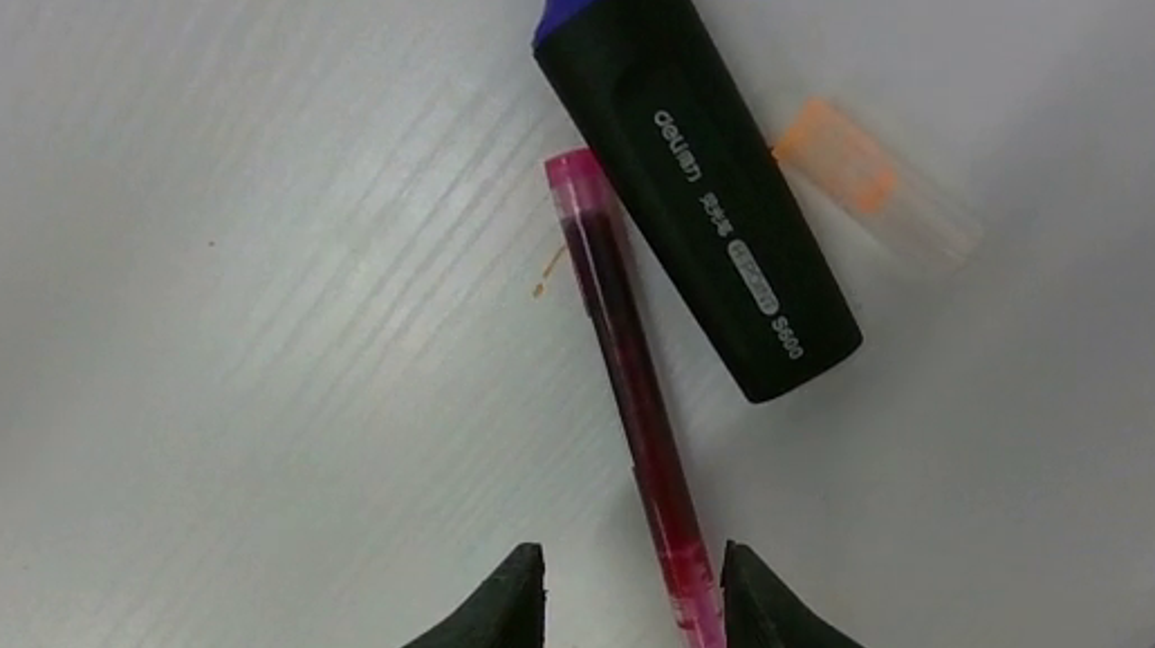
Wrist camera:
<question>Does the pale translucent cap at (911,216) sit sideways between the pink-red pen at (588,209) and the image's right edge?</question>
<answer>Yes</answer>
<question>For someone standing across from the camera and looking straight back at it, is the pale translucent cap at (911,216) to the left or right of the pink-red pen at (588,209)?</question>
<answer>Left</answer>
